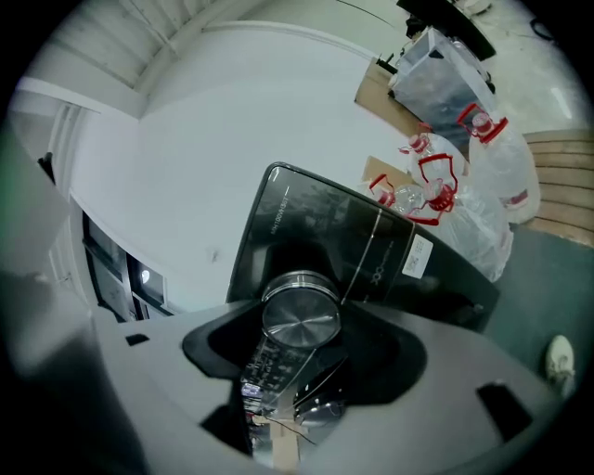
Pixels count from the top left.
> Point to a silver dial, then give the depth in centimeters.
(x=300, y=312), 9.0 cm
